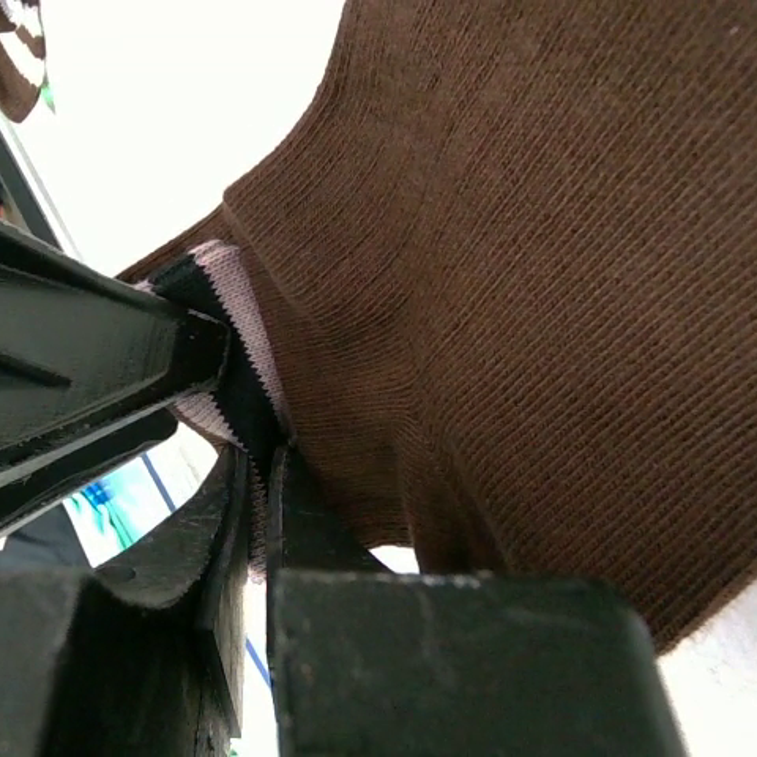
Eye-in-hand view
Is 6 inches more than the distance from the fingertips to the dark brown knitted sock at column 507, row 237? Reply YES or NO.
Answer:
YES.
